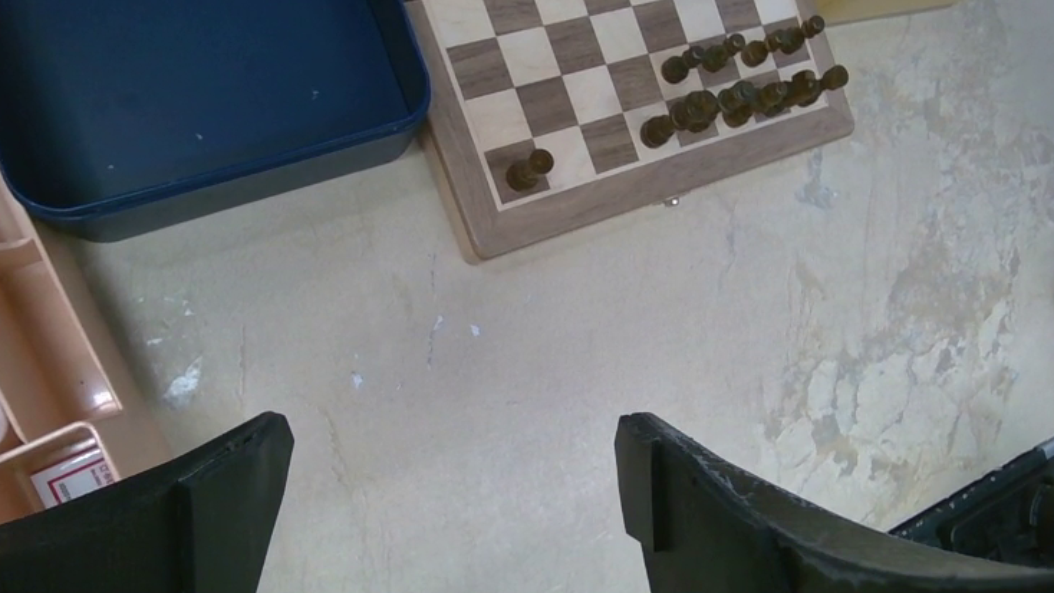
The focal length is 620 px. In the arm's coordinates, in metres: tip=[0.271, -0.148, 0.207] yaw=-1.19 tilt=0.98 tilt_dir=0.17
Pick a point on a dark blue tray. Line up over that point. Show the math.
Dark blue tray: pixel (185, 92)
Where the gripper would land: (368, 406)
Gap right in the image ≈ -0.097 m
Gap up in the image ≈ 0.158 m
Image right, in the arm's axes = (cos(yaw), sin(yaw)) = (cos(-1.19), sin(-1.19)) = (0.372, -0.928)
Image up, in the arm's axes = (-sin(yaw), cos(yaw)) = (0.928, 0.372)
Move = gap right · image right + gap up · image up = -0.097 · (0.372, -0.928) + 0.158 · (0.928, 0.372) = (0.111, 0.149) m
Goal = tip + move = (0.271, -0.148) + (0.111, 0.149) = (0.382, 0.001) m
Length of the move = √(0.111² + 0.149²) = 0.186 m
Lined up already (within 0.02 m)? 0.186 ≥ 0.02, so no
